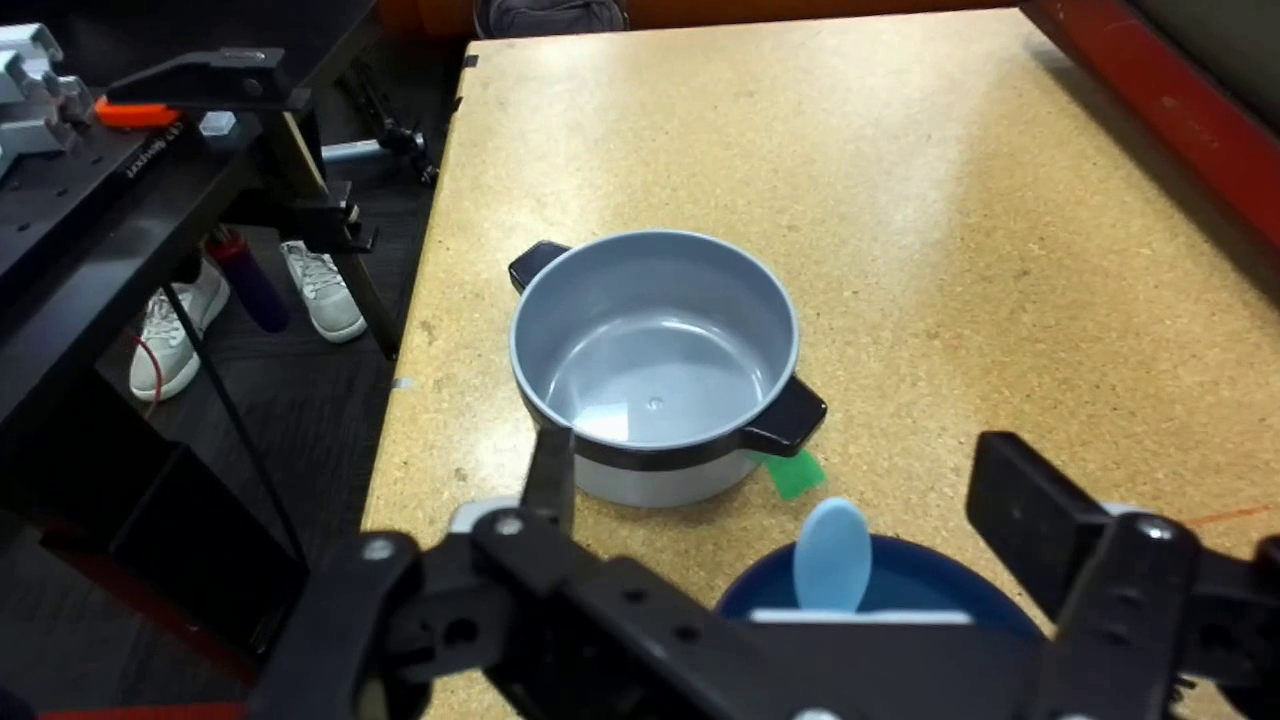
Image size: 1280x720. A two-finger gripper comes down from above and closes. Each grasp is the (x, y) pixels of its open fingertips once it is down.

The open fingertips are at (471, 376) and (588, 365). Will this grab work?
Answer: Yes

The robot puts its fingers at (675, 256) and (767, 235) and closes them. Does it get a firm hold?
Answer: No

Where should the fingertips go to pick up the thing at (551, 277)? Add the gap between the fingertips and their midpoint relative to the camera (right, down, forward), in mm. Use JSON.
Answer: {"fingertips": [[727, 369], [832, 344]], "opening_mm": 51, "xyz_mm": [65, -3, 337]}

